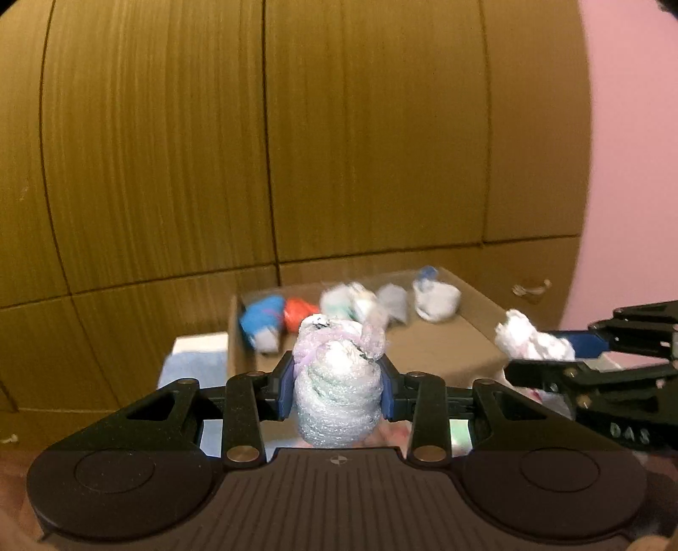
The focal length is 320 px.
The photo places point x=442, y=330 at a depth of 389 mm.
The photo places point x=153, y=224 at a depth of 359 mm.
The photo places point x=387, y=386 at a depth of 107 mm.
